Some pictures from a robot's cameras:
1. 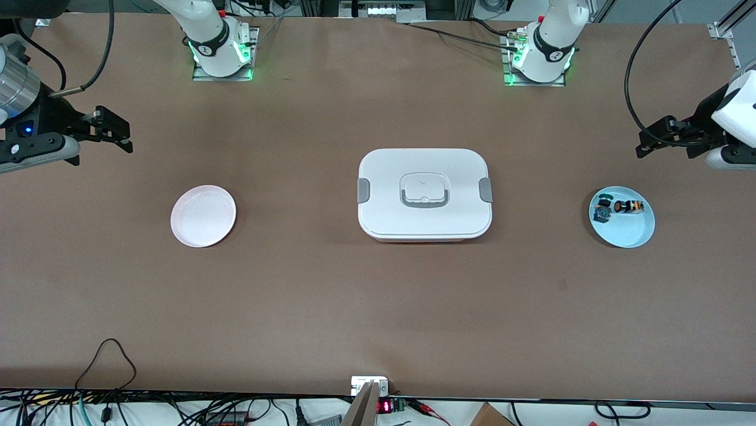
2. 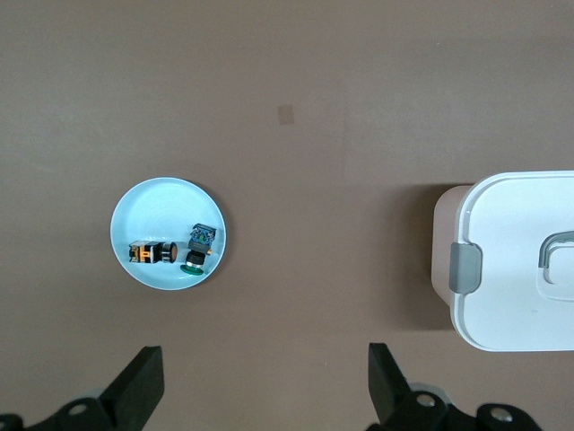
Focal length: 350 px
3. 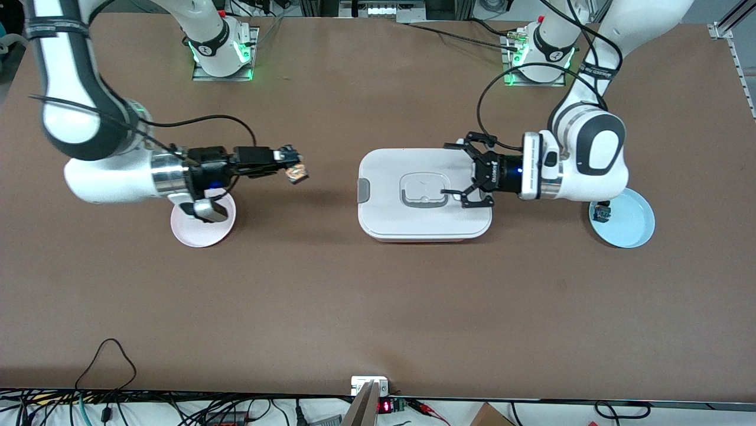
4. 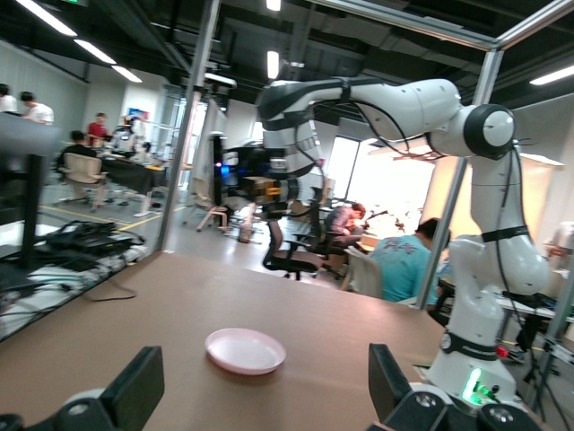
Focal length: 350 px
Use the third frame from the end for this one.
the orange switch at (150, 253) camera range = 541 millimetres.
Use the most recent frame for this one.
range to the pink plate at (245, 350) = 808 millimetres.
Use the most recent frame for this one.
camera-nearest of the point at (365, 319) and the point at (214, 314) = The point at (214, 314).
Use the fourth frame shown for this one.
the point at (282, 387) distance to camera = 721 millimetres.
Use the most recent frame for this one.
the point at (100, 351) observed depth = 693 millimetres.
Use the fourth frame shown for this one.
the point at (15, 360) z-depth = 609 millimetres.
